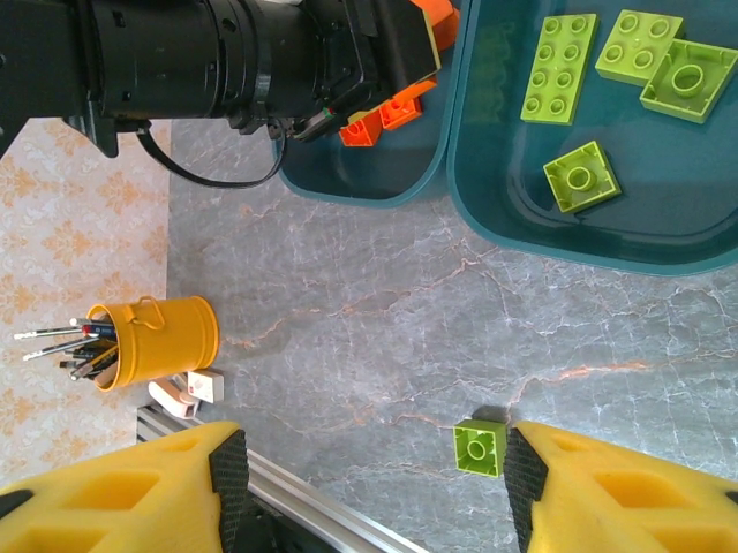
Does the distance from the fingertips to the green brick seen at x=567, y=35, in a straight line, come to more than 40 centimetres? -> No
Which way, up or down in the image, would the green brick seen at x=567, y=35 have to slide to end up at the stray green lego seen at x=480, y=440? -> Down
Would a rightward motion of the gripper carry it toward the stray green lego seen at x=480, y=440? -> Yes
